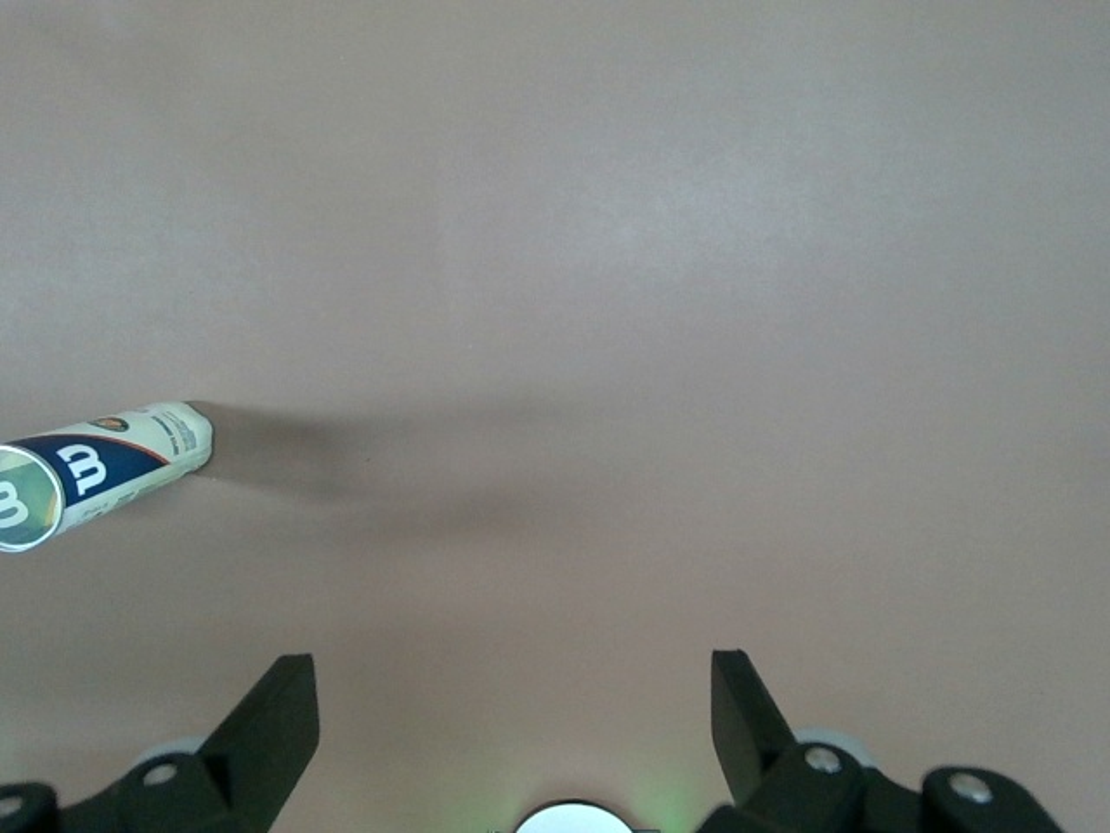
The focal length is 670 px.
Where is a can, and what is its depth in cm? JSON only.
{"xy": [66, 476], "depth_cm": 46.5}
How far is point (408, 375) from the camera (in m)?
0.64
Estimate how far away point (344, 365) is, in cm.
64.1
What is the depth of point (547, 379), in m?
0.64
